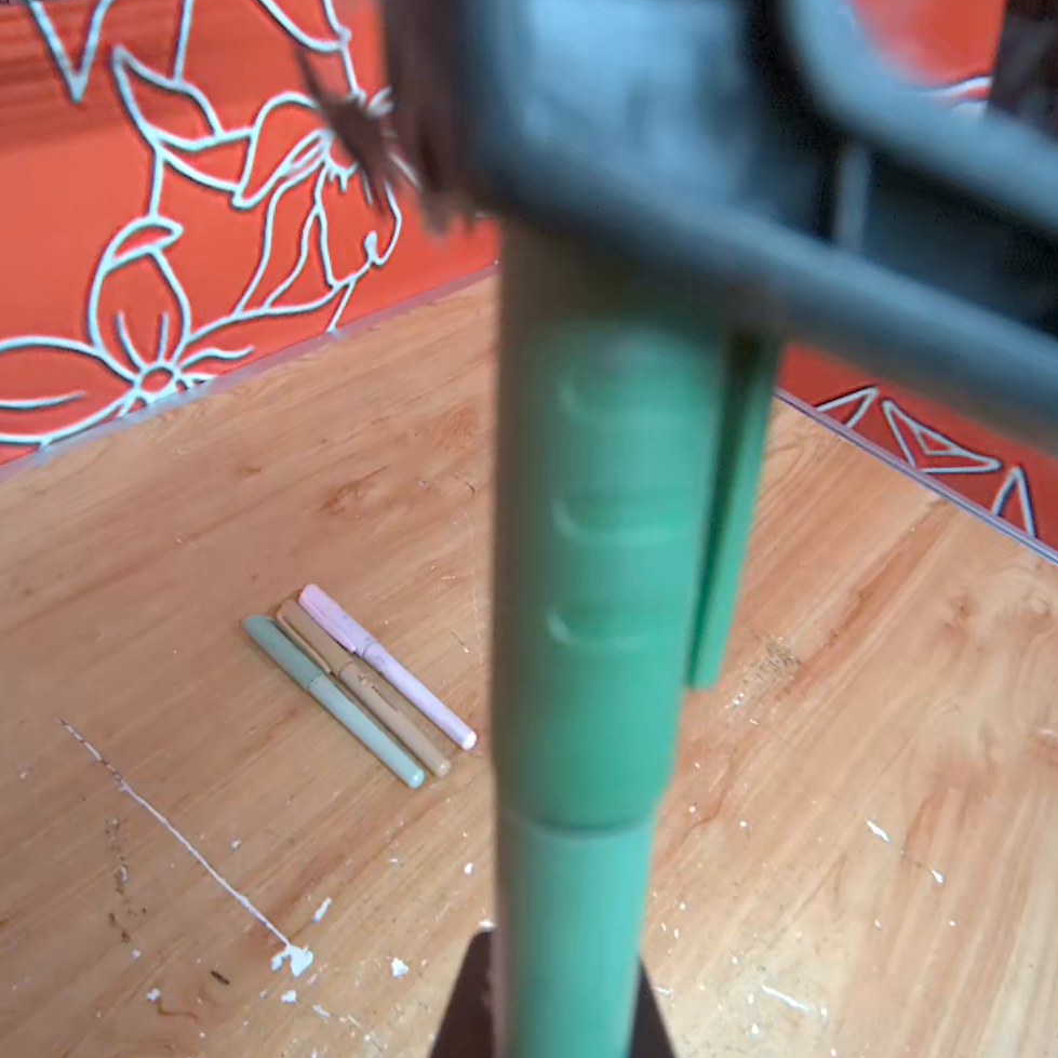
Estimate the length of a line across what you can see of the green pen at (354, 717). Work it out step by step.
Physical size ≈ 13.9 cm
Opposite edges: (248, 617), (423, 783)
Size in pixels = √((423 - 248)² + (783 - 617)²) = 241 px
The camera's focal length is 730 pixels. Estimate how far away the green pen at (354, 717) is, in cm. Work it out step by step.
Distance from the camera = focal length × physical size / size in pixels = 730 × 13.9 / 241 = 42.1 cm
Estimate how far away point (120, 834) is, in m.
0.344
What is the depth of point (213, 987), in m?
0.310
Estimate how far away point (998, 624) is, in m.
0.501
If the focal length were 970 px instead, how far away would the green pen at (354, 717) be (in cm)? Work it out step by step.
Distance from the camera = focal length × physical size / size in pixels = 970 × 13.9 / 241 = 55.9 cm
